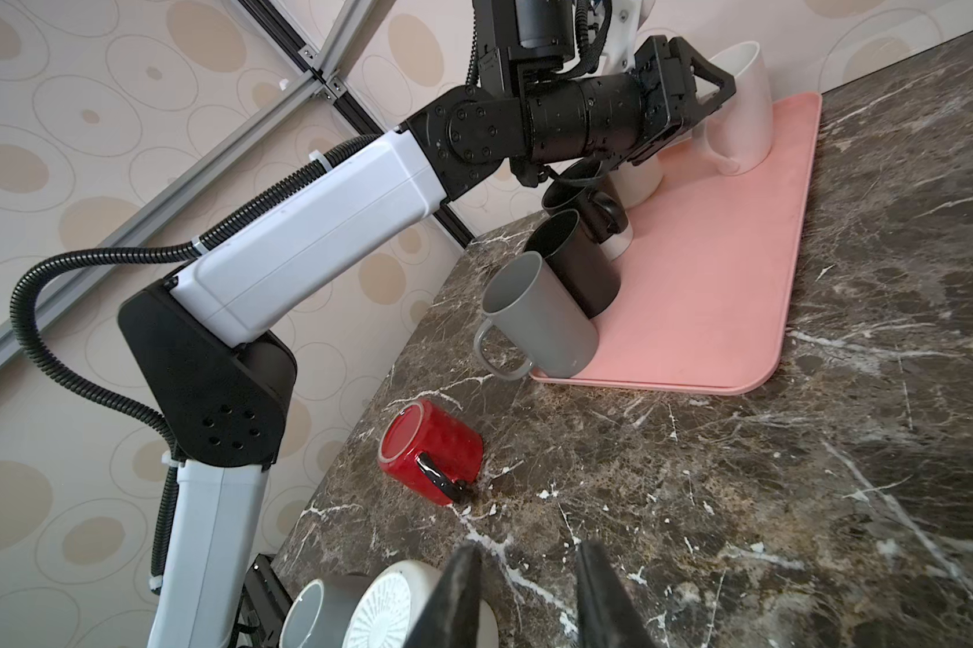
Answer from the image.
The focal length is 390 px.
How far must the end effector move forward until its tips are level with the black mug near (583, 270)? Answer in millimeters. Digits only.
353
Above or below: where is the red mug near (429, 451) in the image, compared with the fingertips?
above
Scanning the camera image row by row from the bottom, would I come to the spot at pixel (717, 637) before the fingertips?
yes
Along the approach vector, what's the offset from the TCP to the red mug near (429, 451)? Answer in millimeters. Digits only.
249
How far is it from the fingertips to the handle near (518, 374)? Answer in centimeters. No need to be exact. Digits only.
34
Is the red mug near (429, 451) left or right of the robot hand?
left
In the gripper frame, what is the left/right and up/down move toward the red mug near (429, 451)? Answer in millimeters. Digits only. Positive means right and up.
-97, -188
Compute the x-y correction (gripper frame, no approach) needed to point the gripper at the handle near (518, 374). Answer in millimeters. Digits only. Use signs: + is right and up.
-6, -138
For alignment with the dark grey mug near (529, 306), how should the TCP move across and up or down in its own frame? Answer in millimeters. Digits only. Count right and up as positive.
6, -52
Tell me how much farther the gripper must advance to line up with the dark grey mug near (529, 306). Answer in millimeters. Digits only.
281
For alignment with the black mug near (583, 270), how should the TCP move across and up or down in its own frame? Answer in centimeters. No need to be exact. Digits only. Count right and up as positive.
7, -4
